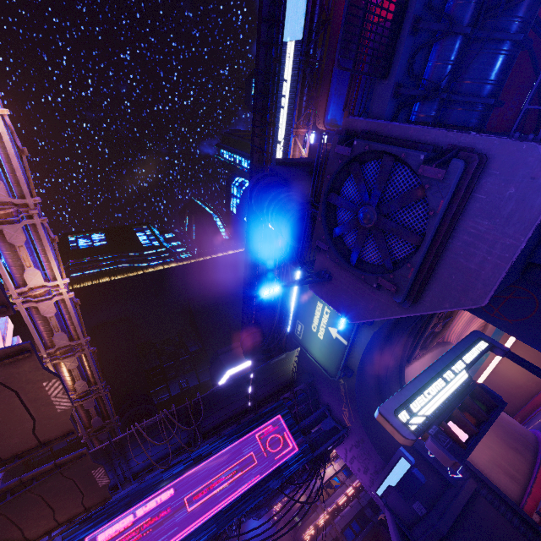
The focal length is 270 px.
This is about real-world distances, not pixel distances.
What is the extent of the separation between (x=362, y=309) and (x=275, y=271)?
40.3m

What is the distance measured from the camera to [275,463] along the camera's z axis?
718 inches

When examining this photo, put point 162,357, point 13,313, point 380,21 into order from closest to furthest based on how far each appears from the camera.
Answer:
point 13,313 → point 380,21 → point 162,357

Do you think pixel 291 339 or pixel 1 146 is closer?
pixel 1 146

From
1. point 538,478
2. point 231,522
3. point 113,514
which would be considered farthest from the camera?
point 538,478

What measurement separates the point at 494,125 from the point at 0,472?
1332 inches

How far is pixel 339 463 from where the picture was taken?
129 feet

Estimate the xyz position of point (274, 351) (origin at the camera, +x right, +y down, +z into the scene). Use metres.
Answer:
(0.35, 7.49, 25.11)

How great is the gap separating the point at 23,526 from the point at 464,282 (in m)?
16.1

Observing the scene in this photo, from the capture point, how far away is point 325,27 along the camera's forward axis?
33.3 m

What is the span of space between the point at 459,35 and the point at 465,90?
4.99 ft

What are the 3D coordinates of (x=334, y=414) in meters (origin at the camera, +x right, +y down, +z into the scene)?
(5.26, 11.89, 22.31)

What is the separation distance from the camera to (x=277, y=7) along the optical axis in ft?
115

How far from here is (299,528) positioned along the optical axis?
35.0 meters

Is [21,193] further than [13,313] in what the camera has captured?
Yes

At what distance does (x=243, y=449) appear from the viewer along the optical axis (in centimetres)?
1828

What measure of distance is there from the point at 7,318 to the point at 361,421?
73.8ft

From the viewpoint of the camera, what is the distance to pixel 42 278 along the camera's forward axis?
51.4 feet

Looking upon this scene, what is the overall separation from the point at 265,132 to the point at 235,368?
141 feet

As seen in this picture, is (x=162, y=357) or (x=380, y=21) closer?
(x=380, y=21)

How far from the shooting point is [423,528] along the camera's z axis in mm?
16859

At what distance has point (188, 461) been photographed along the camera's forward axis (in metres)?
17.1

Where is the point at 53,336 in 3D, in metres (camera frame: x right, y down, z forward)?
(-14.18, 4.34, 17.69)
